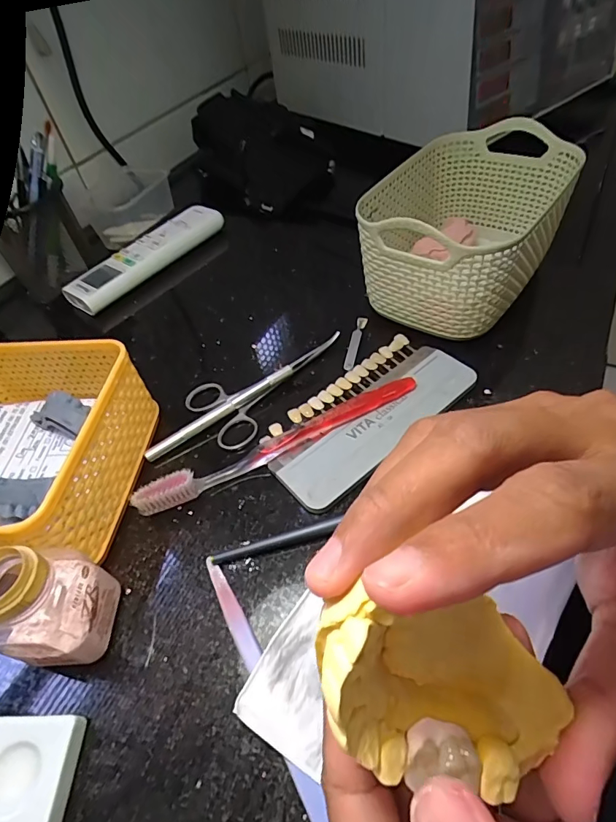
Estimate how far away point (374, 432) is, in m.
0.287
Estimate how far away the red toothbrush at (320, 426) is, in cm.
28.0
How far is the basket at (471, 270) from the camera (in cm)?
34.4
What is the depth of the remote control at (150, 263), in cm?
44.7
